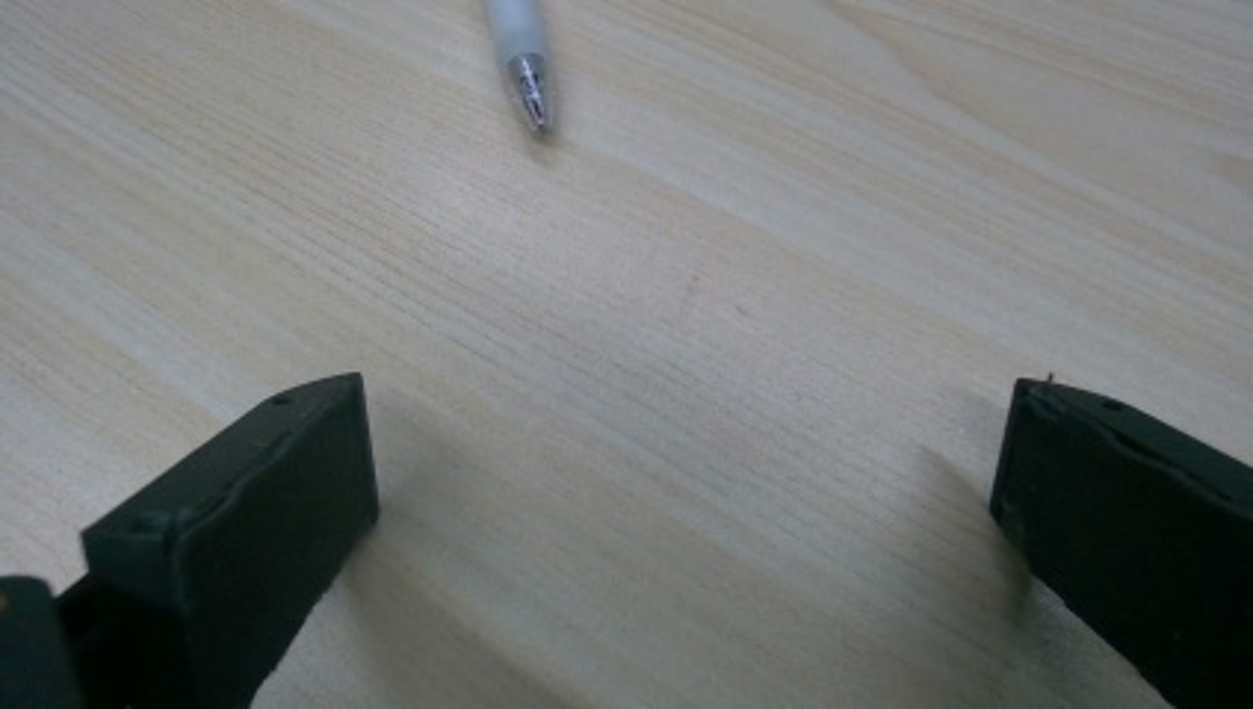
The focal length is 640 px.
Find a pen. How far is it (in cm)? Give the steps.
Position in the image: (518, 36)
Opposite edges: (500, 70), (549, 59)
Size in pixels = √((549 - 500)² + (70 - 59)²) = 50 px
Actual size ≈ 1.0 cm
Depth = focal length · actual size / size in pixels = 640 · 1.0 / 50 = 12.8 cm
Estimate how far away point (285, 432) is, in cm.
6.8
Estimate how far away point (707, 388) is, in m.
0.11
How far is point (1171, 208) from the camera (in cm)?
12.6
